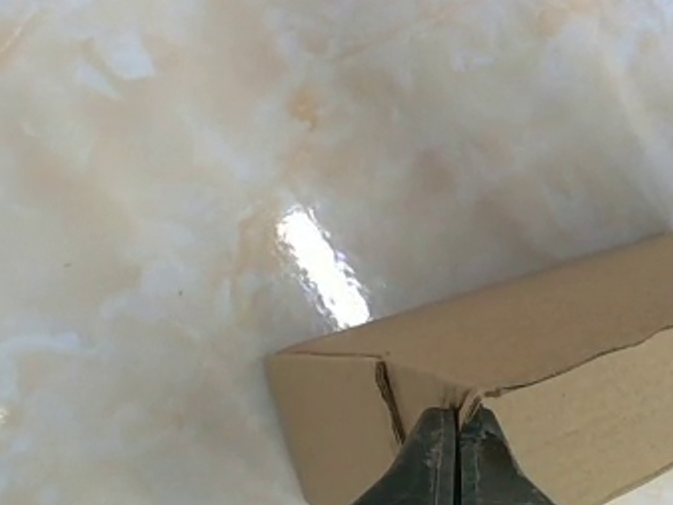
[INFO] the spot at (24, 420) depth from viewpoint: 8.9 in
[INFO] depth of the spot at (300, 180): 10.3 in
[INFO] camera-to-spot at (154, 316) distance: 9.5 in
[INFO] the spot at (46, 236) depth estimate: 9.3 in
